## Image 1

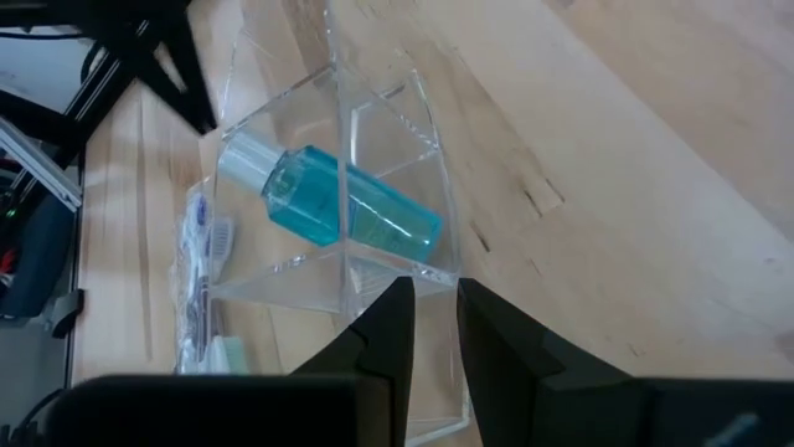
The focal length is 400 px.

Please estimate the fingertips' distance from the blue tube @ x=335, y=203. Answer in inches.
2.6

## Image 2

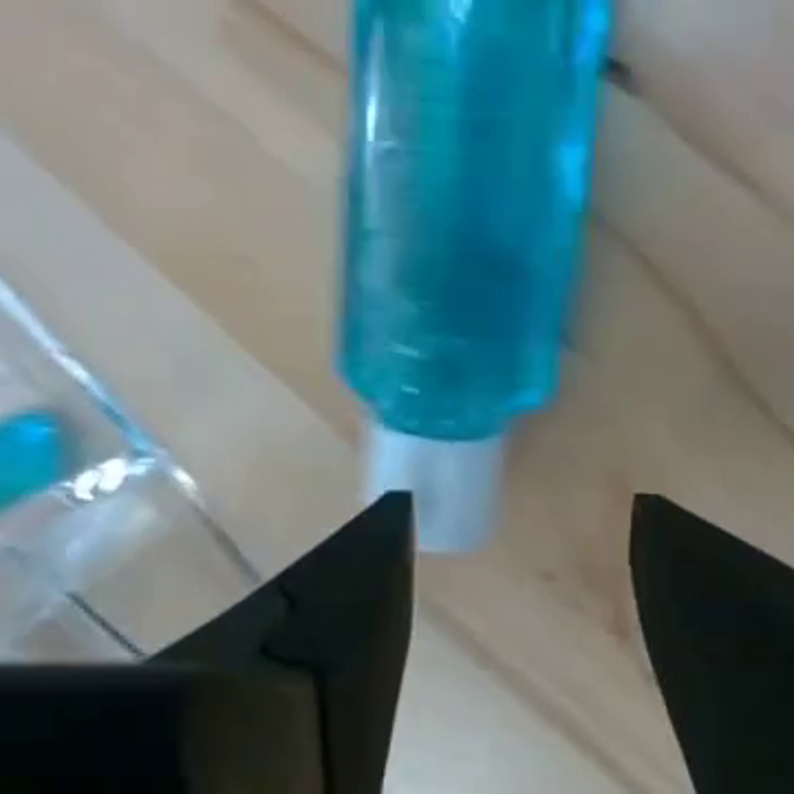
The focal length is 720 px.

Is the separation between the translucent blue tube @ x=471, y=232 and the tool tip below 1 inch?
No

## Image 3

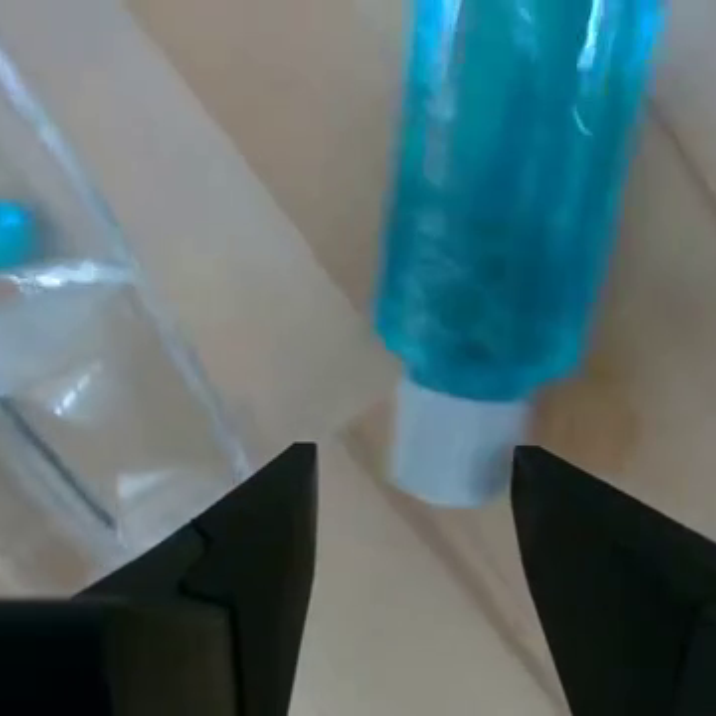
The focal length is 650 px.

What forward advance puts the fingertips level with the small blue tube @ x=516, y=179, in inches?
0.2

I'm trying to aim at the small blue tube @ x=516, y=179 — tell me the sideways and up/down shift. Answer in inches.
right: 0.5, then up: 1.8

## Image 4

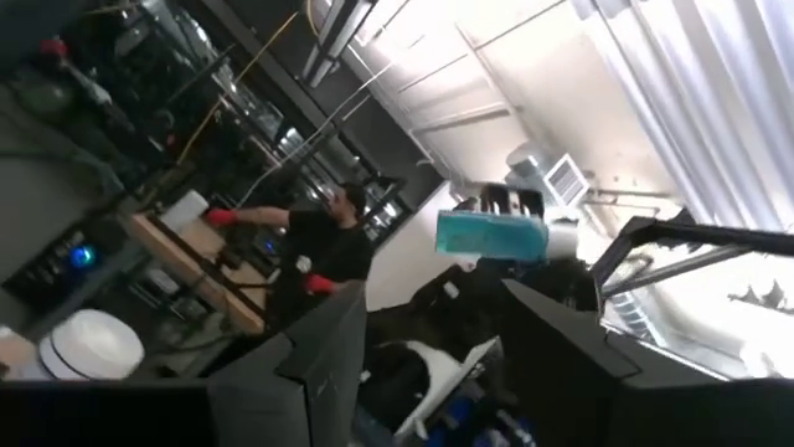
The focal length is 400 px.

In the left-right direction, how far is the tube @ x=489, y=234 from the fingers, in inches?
right: 1.9

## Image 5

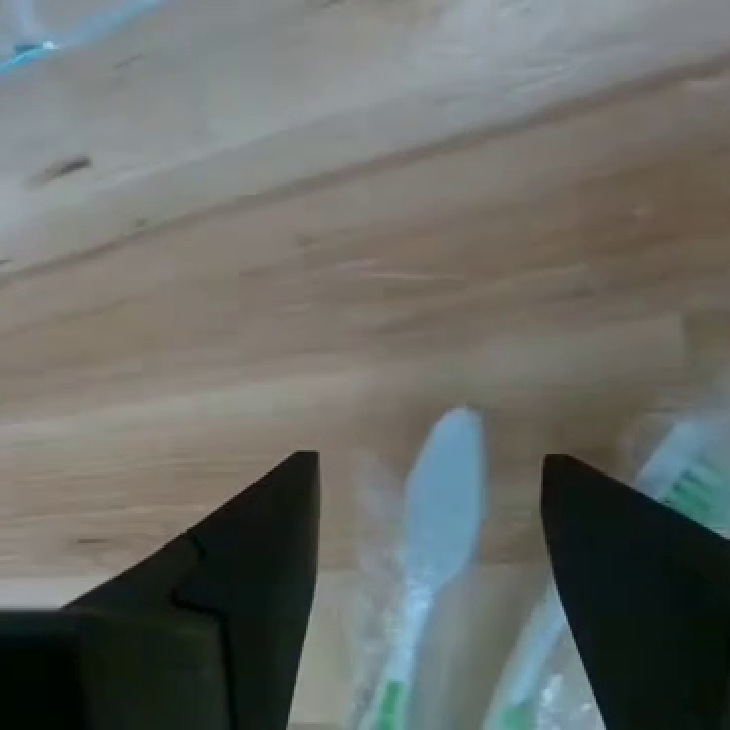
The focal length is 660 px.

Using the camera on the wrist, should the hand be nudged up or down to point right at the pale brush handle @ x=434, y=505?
down

